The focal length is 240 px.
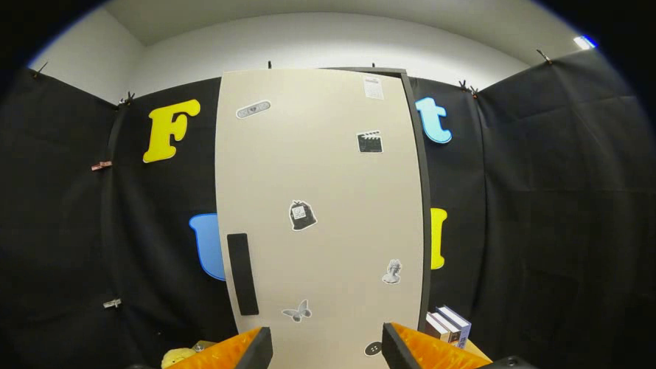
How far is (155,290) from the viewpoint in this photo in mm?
711

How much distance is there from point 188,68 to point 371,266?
1.311m

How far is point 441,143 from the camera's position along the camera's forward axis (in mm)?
959

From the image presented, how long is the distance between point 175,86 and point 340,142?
102.3cm

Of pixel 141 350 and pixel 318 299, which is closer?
pixel 318 299

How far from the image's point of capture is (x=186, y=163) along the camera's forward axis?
0.835 m

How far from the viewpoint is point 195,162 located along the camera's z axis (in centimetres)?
84.0

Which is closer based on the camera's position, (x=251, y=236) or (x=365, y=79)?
(x=251, y=236)

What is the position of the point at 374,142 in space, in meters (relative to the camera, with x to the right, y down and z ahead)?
(0.076, -0.081, 0.386)

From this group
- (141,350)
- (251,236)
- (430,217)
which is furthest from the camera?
(141,350)

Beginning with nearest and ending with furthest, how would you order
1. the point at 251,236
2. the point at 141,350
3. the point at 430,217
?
the point at 251,236 < the point at 430,217 < the point at 141,350

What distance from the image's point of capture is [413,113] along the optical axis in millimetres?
415

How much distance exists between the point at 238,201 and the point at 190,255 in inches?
26.07

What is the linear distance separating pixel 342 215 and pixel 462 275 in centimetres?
89.6

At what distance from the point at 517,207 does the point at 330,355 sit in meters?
0.955

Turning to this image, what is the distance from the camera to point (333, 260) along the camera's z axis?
1.121ft

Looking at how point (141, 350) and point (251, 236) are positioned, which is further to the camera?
point (141, 350)

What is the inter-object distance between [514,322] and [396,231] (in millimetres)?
955

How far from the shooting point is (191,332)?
2.324ft

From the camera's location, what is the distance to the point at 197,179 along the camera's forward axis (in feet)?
2.724

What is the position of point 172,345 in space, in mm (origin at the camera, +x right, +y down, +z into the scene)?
(-724, 789, 678)

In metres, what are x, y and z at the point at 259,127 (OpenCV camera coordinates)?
(-0.101, -0.101, 0.343)

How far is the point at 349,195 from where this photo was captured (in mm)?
362
